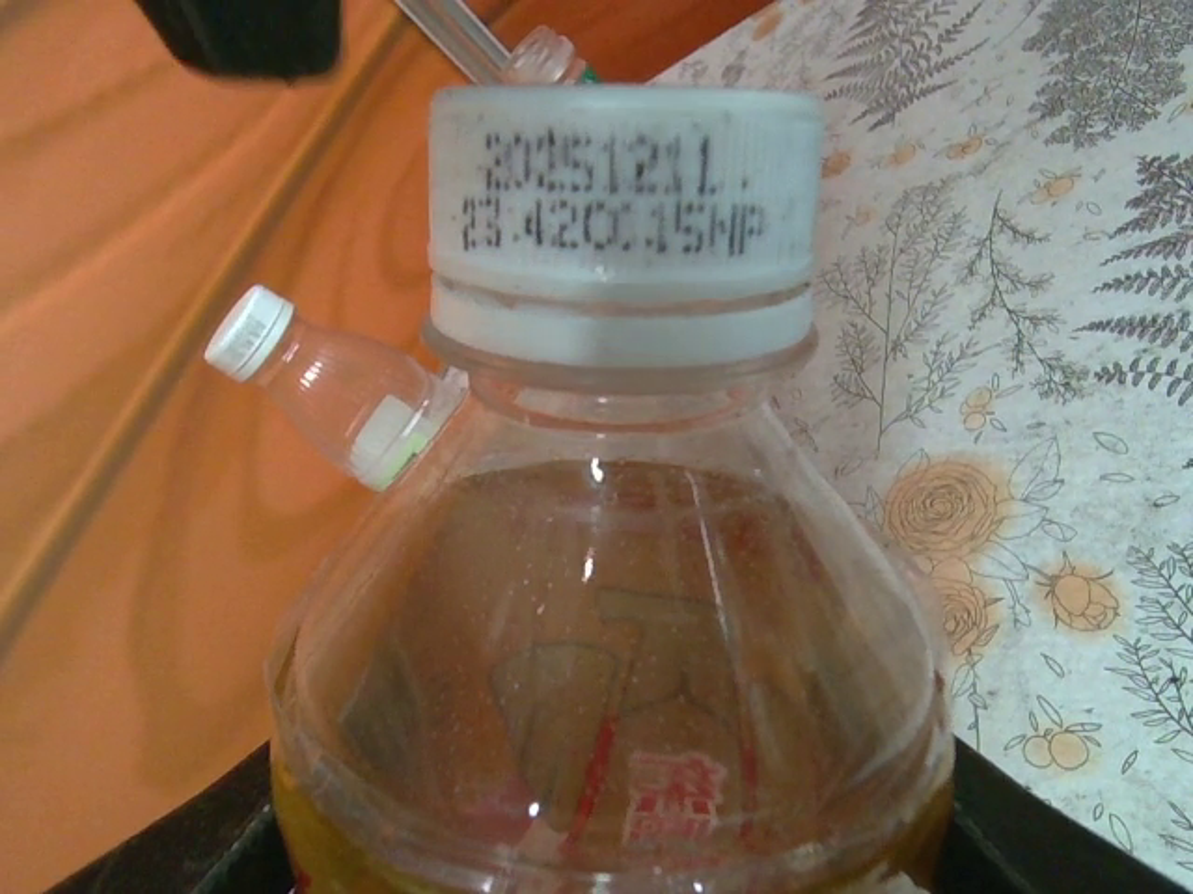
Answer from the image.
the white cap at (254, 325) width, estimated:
2 cm
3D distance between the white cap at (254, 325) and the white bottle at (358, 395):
5 cm
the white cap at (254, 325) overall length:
4 cm
